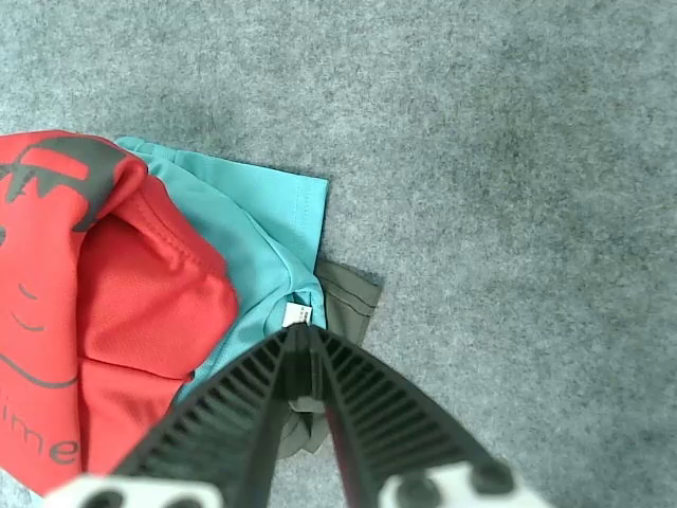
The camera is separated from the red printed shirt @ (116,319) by 0.194 meters.
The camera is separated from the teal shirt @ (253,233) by 0.243 meters.
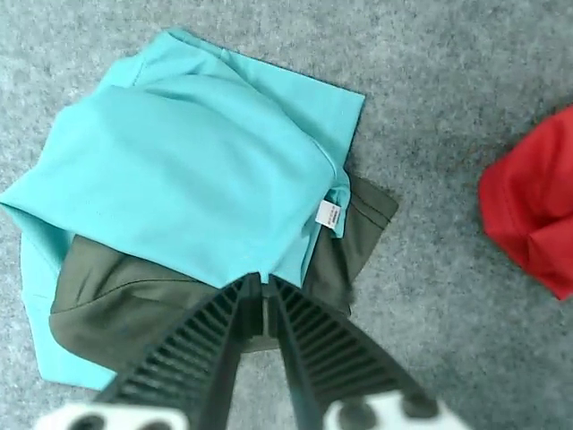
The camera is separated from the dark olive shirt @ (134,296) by 0.199 meters.
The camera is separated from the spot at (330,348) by 0.094 meters.
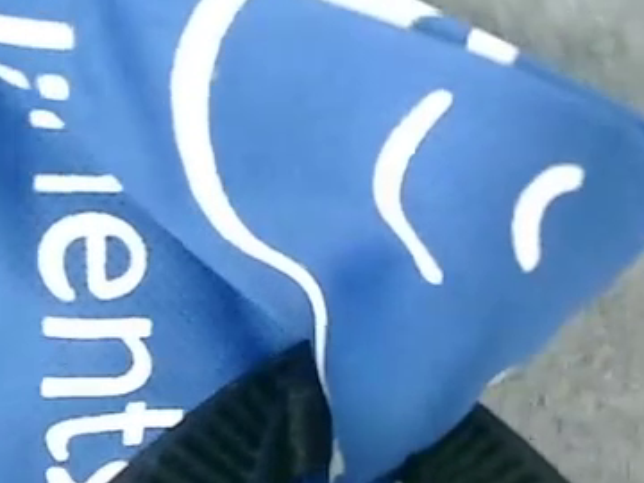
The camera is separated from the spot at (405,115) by 0.127 meters.
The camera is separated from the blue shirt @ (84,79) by 0.131 meters.
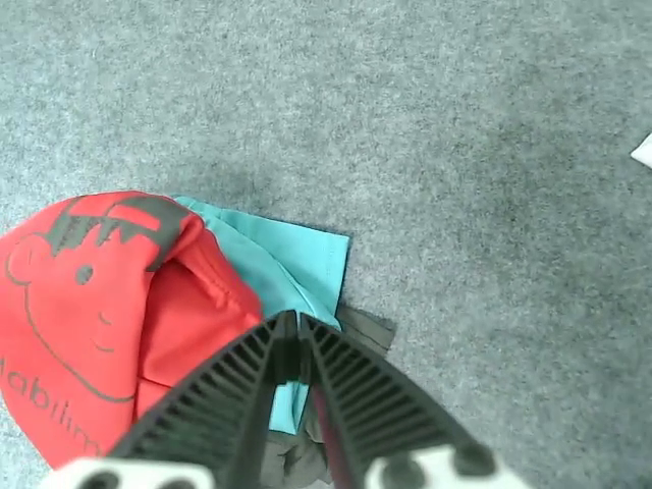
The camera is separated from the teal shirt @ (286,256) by 0.299 meters.
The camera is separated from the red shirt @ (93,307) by 0.211 meters.
